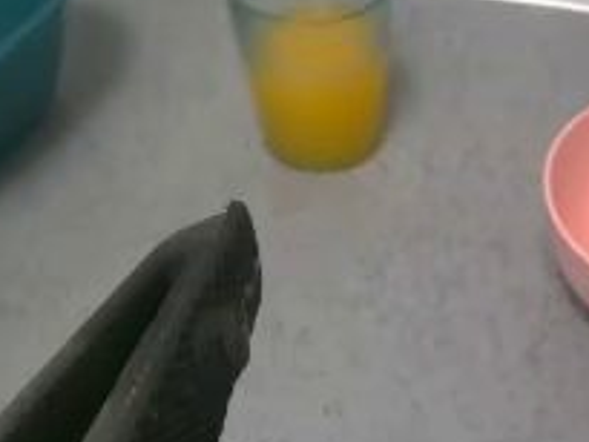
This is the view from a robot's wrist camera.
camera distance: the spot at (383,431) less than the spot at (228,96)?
yes
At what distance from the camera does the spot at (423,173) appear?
0.549 m
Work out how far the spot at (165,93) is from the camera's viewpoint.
0.618 m
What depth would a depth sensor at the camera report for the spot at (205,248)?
0.113 m
